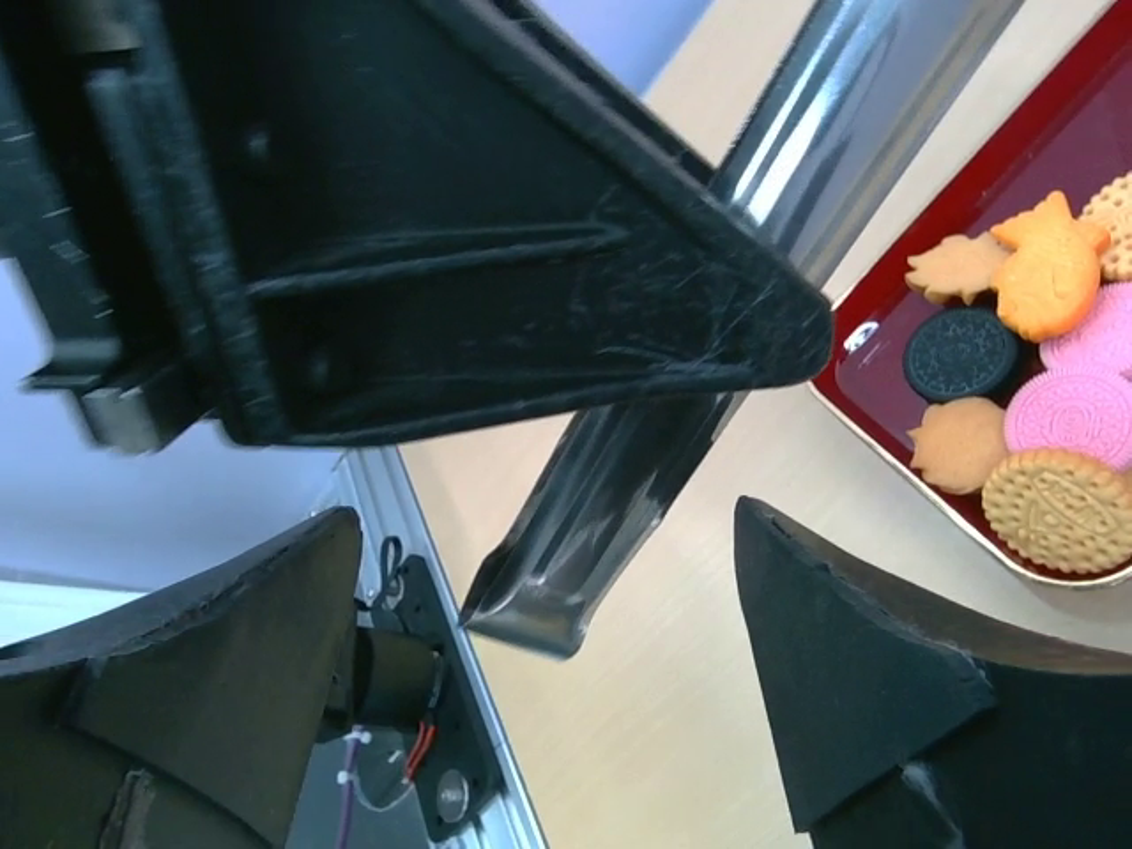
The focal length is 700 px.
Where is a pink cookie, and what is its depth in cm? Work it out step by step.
Location: (1079, 411)
Edge pixels: (1067, 448), (1079, 371)
Size in pixels = sqrt((1079 - 1067)^2 + (448 - 371)^2) = 78 px
Real size ≈ 2.9 cm
Depth = focal length * real size / size in pixels = 700 * 2.9 / 78 = 26.0 cm
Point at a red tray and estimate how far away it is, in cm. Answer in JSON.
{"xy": [1067, 140], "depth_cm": 30.2}
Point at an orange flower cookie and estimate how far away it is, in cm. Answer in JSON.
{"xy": [957, 269], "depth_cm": 29.8}
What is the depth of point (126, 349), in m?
0.088
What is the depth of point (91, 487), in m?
0.626
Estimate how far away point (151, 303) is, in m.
0.090
